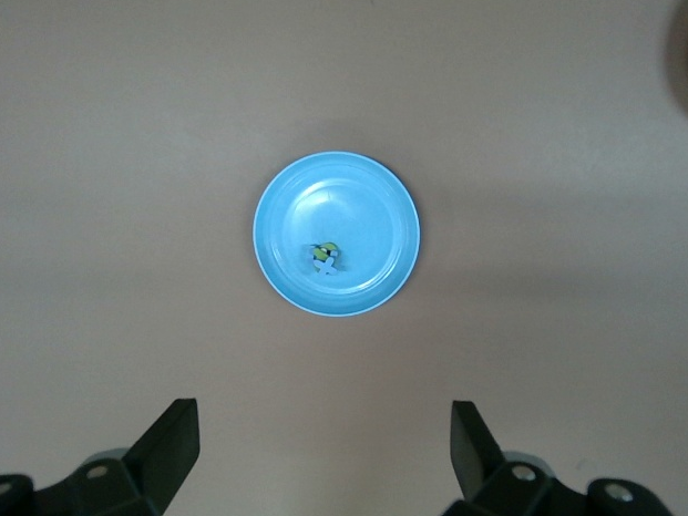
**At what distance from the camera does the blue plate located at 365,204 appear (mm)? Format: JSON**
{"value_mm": 529}

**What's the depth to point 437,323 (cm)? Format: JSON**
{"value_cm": 55.6}

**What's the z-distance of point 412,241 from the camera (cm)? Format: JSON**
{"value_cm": 51.7}

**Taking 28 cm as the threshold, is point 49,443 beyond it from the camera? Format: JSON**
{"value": true}

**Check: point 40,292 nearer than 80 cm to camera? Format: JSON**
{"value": true}

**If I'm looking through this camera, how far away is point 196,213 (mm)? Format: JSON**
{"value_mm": 547}

